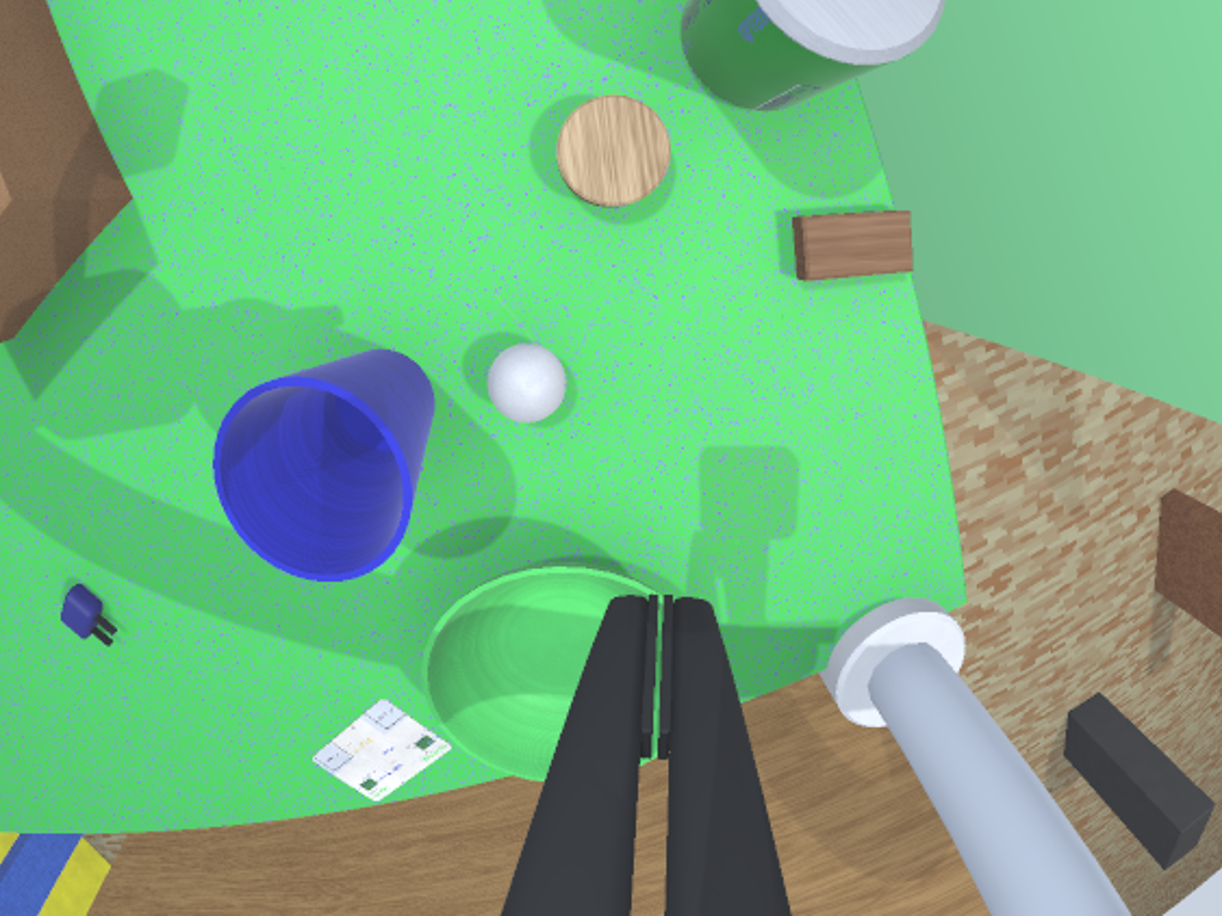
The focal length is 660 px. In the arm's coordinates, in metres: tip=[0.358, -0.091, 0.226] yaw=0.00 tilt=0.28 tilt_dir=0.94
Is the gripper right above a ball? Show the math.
Ball: at (526, 383)
Where the gripper would land: (598, 372)
Error right in the image ≈ -0.031 m
Error up in the image ≈ 0.003 m
Image right, in the arm's axes = (cos(yaw), sin(yaw)) = (cos(0.00), sin(0.00)) = (1.000, 0.000)
Image up, in the arm's axes = (-sin(yaw), cos(yaw)) = (0.000, 1.000)
Move = error right × image right + error up × image up = -0.031 × (1.000, 0.000) + 0.003 × (0.000, 1.000) = (-0.031, 0.003) m
New position = tip + move = (0.358, -0.091) + (-0.031, 0.003) = (0.327, -0.088) m
Distance to move = √((-0.031)² + 0.003²) = 0.031 m
Lined up (within 0.02 m)? 0.031 ≥ 0.02, so no
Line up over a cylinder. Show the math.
Cylinder: at (613, 150)
Where the gripper would land: (598, 372)
Error right in the image ≈ 0.004 m
Error up in the image ≈ 0.099 m
Image right, in the arm's axes = (cos(yaw), sin(yaw)) = (cos(0.00), sin(0.00)) = (1.000, 0.000)
Image up, in the arm's axes = (-sin(yaw), cos(yaw)) = (0.000, 1.000)
Move = error right × image right + error up × image up = 0.004 × (1.000, 0.000) + 0.099 × (0.000, 1.000) = (0.004, 0.099) m
New position = tip + move = (0.358, -0.091) + (0.004, 0.099) = (0.362, 0.008) m
Distance to move = √(0.004² + 0.099²) = 0.099 m
Lined up to begin with (within 0.02 m)? 0.099 ≥ 0.02, so no
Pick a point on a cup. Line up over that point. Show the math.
Cup: at (326, 463)
Where the gripper would land: (598, 372)
Error right in the image ≈ -0.121 m
Error up in the image ≈ -0.031 m
Image right, in the arm's axes = (cos(yaw), sin(yaw)) = (cos(0.00), sin(0.00)) = (1.000, 0.000)
Image up, in the arm's axes = (-sin(yaw), cos(yaw)) = (0.000, 1.000)
Move = error right × image right + error up × image up = -0.121 × (1.000, 0.000) + (-0.031) × (0.000, 1.000) = (-0.121, -0.031) m
New position = tip + move = (0.358, -0.091) + (-0.121, -0.031) = (0.237, -0.122) m
Distance to move = √((-0.121)² + (-0.031)²) = 0.125 m
Lined up to begin with (within 0.02 m)? 0.125 ≥ 0.02, so no
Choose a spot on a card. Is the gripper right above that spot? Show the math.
Card: at (380, 749)
Where the gripper would land: (598, 372)
Error right in the image ≈ -0.137 m
Error up in the image ≈ -0.236 m
Image right, in the arm's axes = (cos(yaw), sin(yaw)) = (cos(0.00), sin(0.00)) = (1.000, 0.000)
Image up, in the arm's axes = (-sin(yaw), cos(yaw)) = (0.000, 1.000)
Move = error right × image right + error up × image up = -0.137 × (1.000, 0.000) + (-0.236) × (0.000, 1.000) = (-0.137, -0.236) m
New position = tip + move = (0.358, -0.091) + (-0.137, -0.236) = (0.221, -0.327) m
Distance to move = √((-0.137)² + (-0.236)²) = 0.273 m
Lined up (within 0.02 m)? 0.273 ≥ 0.02, so no
